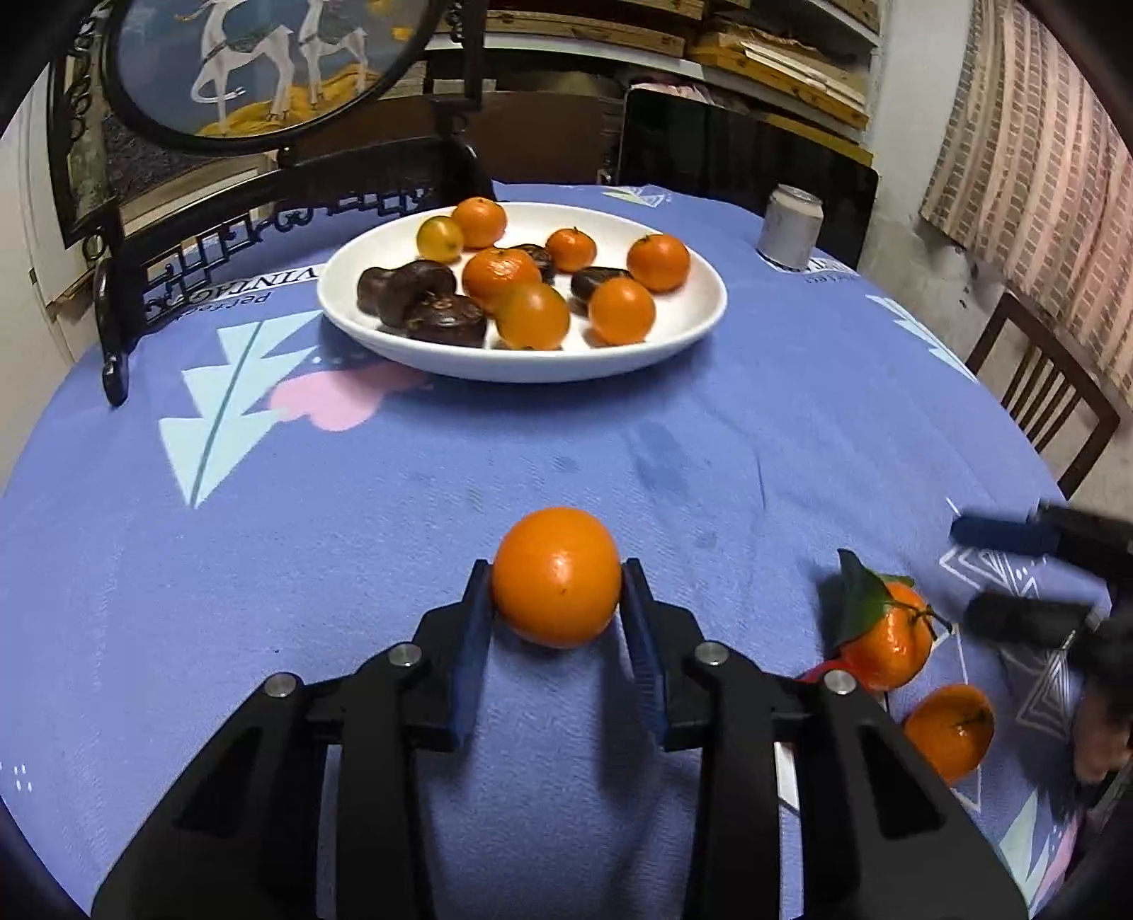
<question>Grasp planning: width of the orange at <556, 570>?</question>
<answer>0.034 m</answer>
<question>i need the depth for the white plate</question>
<answer>0.173 m</answer>
<question>Which object has the greater depth, the grey can or the orange at <556, 570>?</question>
<answer>the grey can</answer>
